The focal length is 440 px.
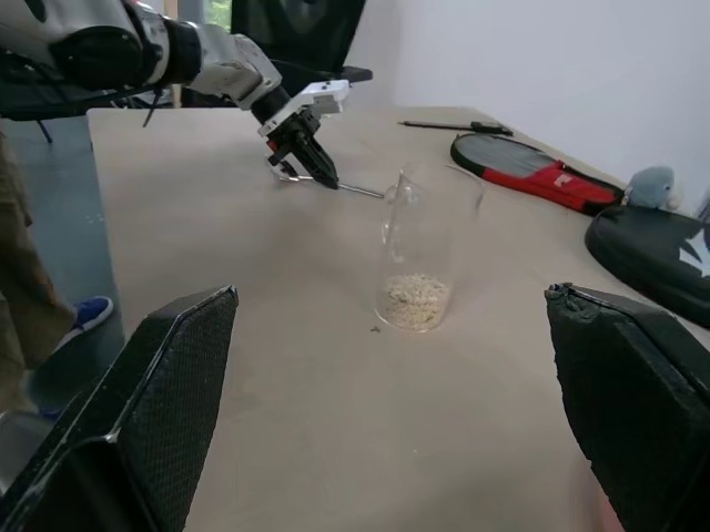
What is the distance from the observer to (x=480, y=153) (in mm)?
735

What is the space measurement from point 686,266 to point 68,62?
63.1 cm

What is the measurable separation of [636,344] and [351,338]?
0.934 feet

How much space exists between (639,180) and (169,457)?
722mm

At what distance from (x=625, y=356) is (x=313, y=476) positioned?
21.0cm

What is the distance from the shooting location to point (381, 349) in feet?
1.11

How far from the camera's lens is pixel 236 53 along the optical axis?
468mm

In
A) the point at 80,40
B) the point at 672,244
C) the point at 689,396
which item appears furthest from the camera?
the point at 672,244

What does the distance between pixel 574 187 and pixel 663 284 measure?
0.766 ft

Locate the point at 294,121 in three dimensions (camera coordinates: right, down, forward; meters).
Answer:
(-0.067, -0.171, 0.520)

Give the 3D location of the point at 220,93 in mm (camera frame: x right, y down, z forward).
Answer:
(-148, -194, 492)

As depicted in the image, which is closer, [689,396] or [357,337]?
[689,396]

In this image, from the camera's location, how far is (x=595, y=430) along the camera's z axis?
7.7 cm

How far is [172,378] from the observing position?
6.6cm

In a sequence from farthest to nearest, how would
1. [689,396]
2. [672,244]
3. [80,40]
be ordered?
[672,244] > [80,40] > [689,396]

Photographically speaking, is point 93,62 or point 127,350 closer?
point 127,350

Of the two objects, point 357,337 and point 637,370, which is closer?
point 637,370

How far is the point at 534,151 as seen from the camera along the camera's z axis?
779 millimetres

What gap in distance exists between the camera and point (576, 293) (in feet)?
0.29

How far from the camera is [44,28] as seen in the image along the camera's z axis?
323mm

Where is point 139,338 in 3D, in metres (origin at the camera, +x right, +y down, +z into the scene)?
(-0.034, 0.012, 0.070)

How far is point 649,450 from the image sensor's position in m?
0.06

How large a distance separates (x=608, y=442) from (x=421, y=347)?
0.904 feet
